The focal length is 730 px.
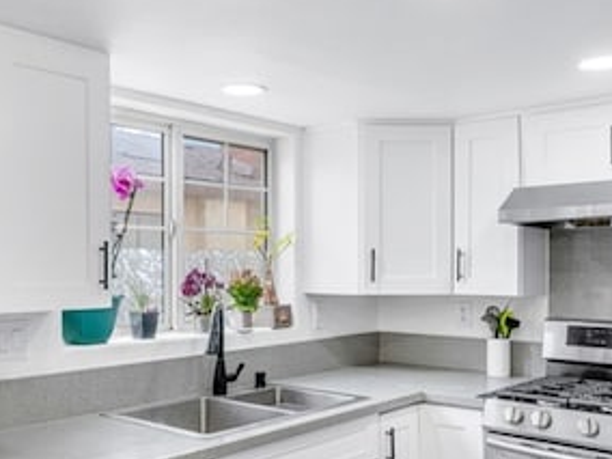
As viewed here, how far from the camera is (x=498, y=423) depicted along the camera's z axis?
8.91 feet

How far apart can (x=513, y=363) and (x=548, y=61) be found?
1.52 metres

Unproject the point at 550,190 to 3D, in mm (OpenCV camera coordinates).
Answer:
(989, -153, 3000)

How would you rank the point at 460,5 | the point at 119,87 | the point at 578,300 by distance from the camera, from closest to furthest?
the point at 460,5 < the point at 119,87 < the point at 578,300

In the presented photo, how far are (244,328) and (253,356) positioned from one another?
0.15 m

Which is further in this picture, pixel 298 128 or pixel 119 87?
pixel 298 128

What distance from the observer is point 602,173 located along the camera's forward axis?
2934mm

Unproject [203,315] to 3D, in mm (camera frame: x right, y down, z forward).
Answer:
(-422, 357, 2979)

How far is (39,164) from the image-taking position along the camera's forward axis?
6.96 feet

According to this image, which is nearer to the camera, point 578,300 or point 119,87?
point 119,87

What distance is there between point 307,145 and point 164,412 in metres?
1.50

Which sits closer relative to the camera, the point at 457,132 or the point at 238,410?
the point at 238,410

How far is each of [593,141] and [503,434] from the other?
122 centimetres

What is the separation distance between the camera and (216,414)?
9.28 ft

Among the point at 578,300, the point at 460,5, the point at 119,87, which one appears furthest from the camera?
the point at 578,300

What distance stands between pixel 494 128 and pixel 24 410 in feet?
7.27

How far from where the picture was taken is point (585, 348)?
313cm

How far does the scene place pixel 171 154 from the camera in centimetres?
312

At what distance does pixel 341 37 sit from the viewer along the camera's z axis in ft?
7.17

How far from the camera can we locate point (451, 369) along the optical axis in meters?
3.60

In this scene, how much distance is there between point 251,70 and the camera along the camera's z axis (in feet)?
8.27

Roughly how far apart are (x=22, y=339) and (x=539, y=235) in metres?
2.21

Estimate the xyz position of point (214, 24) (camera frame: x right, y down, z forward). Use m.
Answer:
(-0.26, -0.57, 2.06)
